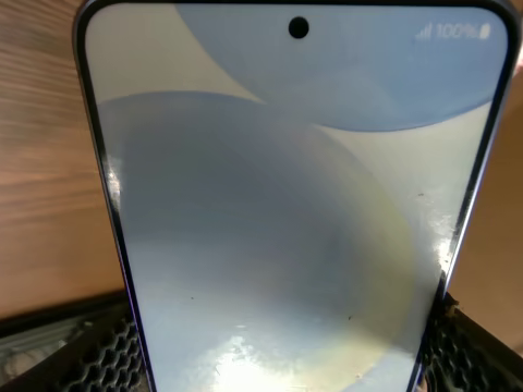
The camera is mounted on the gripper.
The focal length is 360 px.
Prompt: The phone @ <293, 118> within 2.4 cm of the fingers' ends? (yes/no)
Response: No

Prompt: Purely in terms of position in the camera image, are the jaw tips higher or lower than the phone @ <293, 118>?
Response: Lower

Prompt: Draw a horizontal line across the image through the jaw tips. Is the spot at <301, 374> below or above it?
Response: Below

